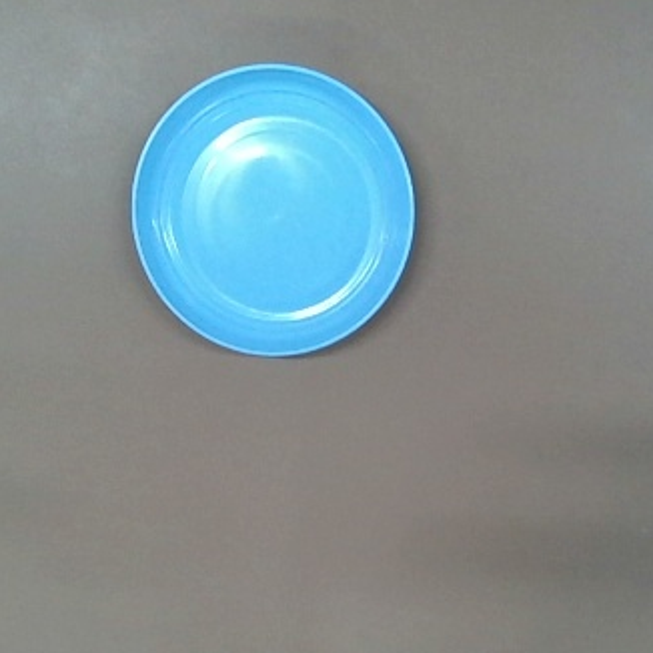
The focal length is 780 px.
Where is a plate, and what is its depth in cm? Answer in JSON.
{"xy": [273, 191], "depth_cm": 54.7}
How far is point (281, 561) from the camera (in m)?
0.626
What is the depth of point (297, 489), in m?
0.610
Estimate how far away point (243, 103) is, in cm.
53.1
